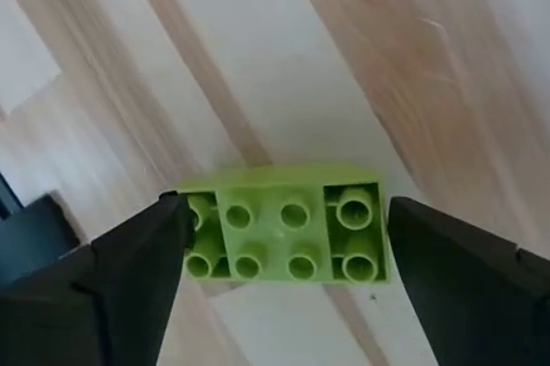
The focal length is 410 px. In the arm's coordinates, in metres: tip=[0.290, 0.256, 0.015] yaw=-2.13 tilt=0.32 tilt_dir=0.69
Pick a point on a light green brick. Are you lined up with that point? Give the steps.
Light green brick: pixel (285, 232)
Where the gripper would land: (290, 211)
Offset right in the image ≈ 0.000 m
Offset up in the image ≈ -0.005 m
Image right, in the arm's axes = (cos(yaw), sin(yaw)) = (cos(-2.13), sin(-2.13)) = (-0.531, -0.848)
Image up, in the arm's axes = (-sin(yaw), cos(yaw)) = (0.848, -0.531)
Move = offset right × image right + offset up × image up = 0.000 × (-0.531, -0.848) + (-0.005) × (0.848, -0.531) = (-0.004, 0.003) m
Target = tip + move = (0.290, 0.256) + (-0.004, 0.003) = (0.286, 0.259) m
Distance to move = √((-0.004)² + 0.003²) = 0.005 m
Lined up (within 0.02 m)? 0.005 < 0.02, so yes
